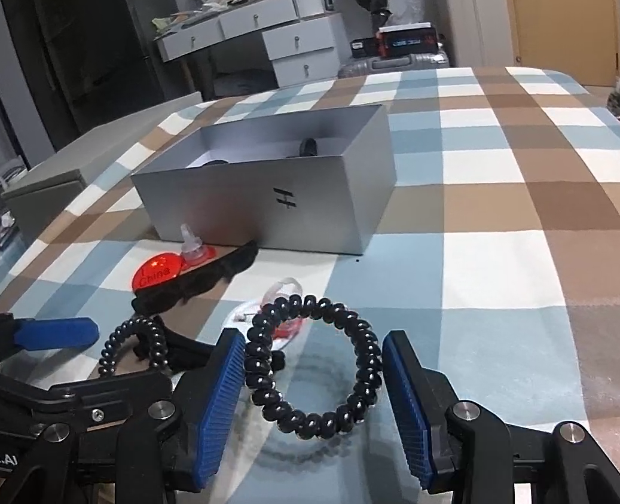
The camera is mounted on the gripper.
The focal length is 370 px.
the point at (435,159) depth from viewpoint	0.297m
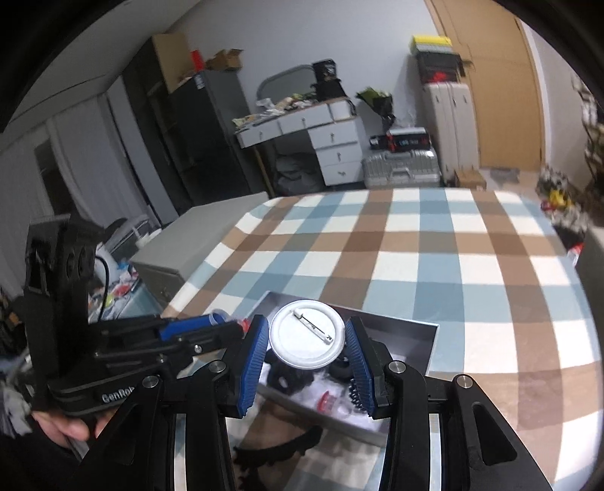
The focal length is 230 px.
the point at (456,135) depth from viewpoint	1.089m
